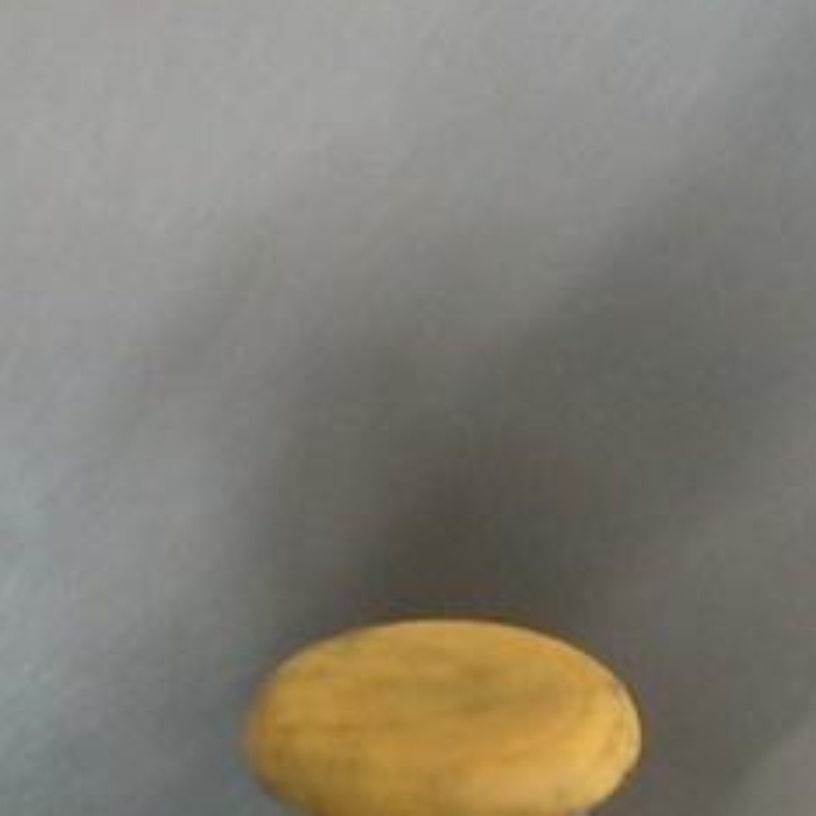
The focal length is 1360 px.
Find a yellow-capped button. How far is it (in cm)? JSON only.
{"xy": [450, 737], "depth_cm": 12.5}
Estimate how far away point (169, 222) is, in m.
0.162
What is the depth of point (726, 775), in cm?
17.9
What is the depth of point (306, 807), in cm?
12.5
